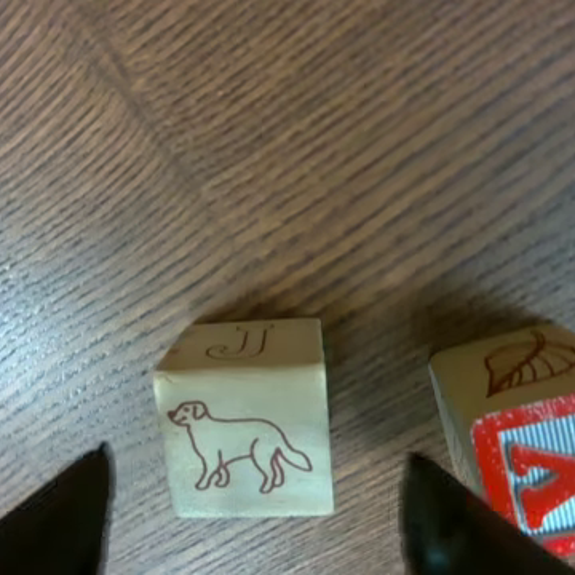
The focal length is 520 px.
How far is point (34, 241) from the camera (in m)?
0.117
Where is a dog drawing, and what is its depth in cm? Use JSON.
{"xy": [227, 440], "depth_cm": 9.0}
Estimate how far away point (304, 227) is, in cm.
11.1
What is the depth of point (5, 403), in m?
0.128
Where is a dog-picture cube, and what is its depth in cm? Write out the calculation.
Position in the image: (238, 377)
Opposite edges: (161, 426), (328, 415)
Size in the image = √((328 - 161)² + (426 - 415)²) = 167 px
Actual size ≈ 2.9 cm
Distance from the camera = focal length × actual size / size in the image = 520 × 2.9 / 167 = 9.0 cm
